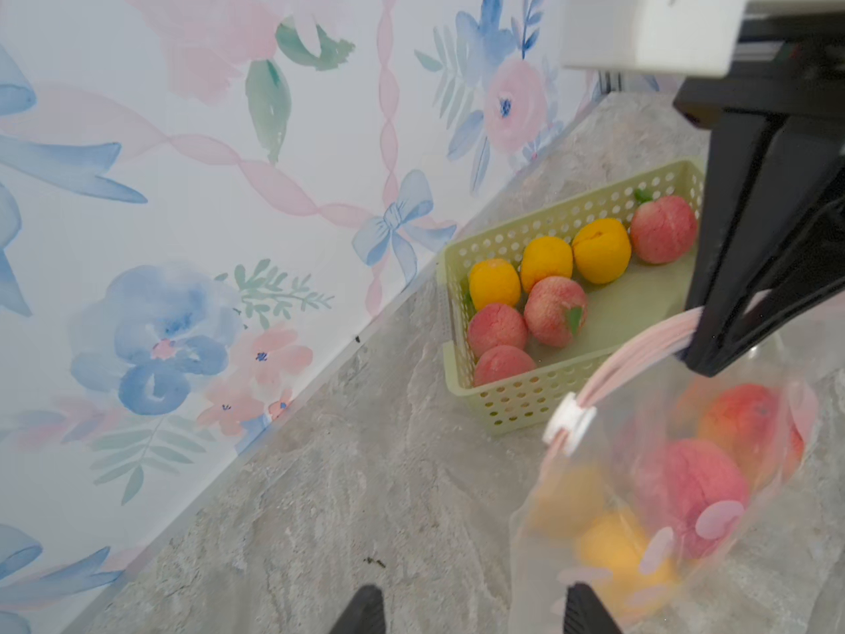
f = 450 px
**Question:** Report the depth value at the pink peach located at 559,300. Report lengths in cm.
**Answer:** 43.6

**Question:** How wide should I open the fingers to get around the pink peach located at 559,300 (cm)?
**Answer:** 5.9

